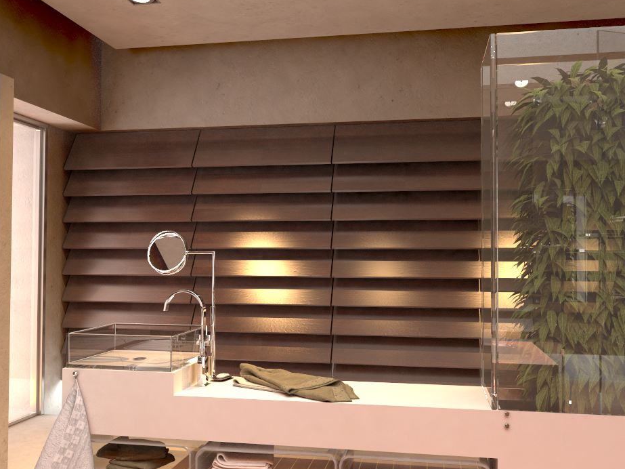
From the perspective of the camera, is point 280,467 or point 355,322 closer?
point 280,467

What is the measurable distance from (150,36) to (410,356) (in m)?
2.66

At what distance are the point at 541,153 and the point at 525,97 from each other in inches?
7.3

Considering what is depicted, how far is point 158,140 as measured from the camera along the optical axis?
437cm

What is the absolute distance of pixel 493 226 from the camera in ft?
6.24

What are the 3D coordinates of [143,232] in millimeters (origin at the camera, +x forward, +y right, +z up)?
(4307, -1208, 16)

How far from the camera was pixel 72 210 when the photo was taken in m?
4.40

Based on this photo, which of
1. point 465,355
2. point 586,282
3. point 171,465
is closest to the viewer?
point 586,282

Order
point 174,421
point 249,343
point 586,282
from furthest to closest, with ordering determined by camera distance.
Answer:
point 249,343 → point 174,421 → point 586,282

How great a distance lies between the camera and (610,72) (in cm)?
185

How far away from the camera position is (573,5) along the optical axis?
3352mm

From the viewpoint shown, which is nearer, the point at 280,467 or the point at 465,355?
the point at 280,467

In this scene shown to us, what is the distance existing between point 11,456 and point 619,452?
9.86 feet

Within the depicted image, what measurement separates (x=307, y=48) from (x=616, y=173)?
8.94ft

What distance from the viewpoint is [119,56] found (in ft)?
14.5

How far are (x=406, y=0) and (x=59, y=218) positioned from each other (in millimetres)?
2804

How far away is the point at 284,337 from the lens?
13.5ft

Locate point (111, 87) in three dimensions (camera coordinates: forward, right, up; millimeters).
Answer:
(4412, -1465, 1068)

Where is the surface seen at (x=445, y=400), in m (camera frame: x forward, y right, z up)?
(2.02, 0.45, -0.56)

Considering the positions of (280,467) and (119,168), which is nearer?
(280,467)

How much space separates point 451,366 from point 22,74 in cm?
316

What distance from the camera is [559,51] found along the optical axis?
188 cm

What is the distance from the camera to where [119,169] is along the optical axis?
4.41m
